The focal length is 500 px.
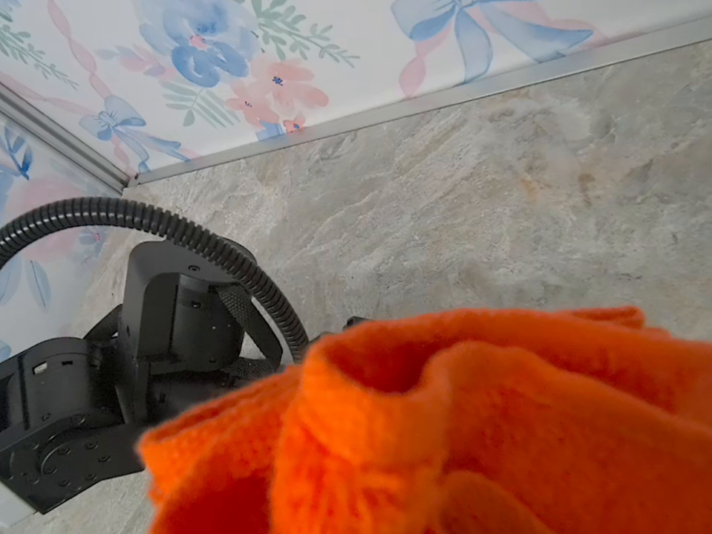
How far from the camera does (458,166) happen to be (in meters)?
0.489

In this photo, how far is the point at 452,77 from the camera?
55.2 cm

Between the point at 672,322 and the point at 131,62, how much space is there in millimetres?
647

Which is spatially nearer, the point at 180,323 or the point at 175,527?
the point at 175,527

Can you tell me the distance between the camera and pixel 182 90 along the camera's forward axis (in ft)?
2.204

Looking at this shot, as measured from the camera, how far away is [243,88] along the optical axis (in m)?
0.641

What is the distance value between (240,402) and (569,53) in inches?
20.08

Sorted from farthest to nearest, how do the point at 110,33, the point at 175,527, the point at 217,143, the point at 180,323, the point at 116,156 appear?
the point at 116,156, the point at 217,143, the point at 110,33, the point at 180,323, the point at 175,527

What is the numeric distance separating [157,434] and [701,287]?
363 mm

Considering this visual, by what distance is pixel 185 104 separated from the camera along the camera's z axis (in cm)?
68.9

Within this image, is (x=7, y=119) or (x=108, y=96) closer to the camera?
(x=108, y=96)

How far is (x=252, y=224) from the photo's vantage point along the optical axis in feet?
2.051

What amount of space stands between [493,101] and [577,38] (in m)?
0.084

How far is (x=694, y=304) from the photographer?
1.102 ft

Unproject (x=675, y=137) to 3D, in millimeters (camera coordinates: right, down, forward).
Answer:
(233, -87, 392)

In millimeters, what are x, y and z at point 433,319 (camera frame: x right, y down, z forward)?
(13, 9, 90)

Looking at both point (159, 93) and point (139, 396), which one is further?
point (159, 93)

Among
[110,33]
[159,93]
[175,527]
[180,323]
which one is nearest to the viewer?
[175,527]

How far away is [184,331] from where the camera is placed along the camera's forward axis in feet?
0.882

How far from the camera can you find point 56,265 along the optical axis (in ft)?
2.696

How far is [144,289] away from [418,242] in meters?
0.278

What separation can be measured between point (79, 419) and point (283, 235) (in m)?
0.352

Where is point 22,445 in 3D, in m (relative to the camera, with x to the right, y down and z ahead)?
(-0.177, 0.088, 0.246)
